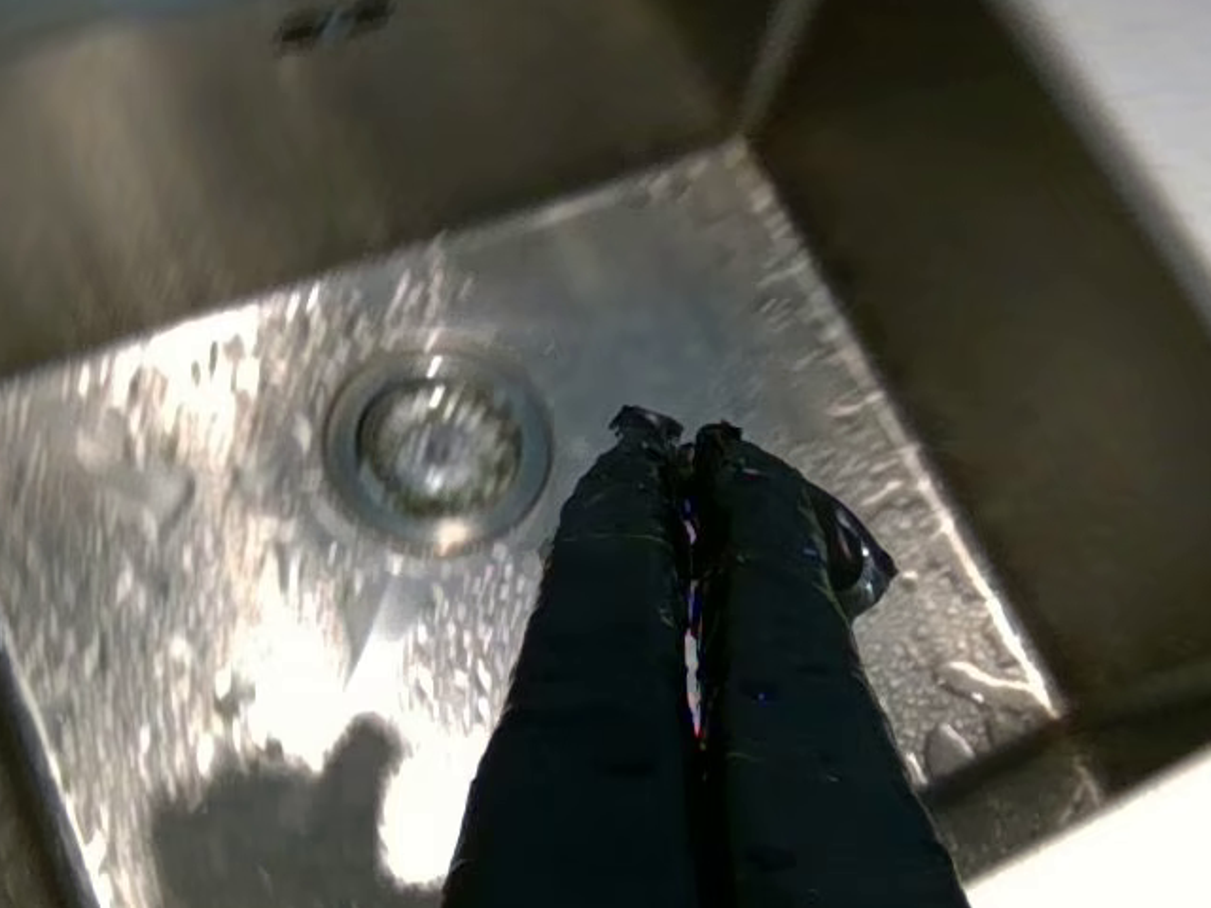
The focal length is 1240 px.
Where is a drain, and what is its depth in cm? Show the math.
Location: (432, 417)
Opposite edges: (324, 453), (549, 453)
Apparent span = 549 - 324 = 225 px
Physical span ≈ 11.3 cm
Depth = focal length · physical span / apparent span = 1240 · 11.3 / 225 = 62.3 cm
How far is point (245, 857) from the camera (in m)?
0.557
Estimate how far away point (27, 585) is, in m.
0.579
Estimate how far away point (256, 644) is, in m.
0.585
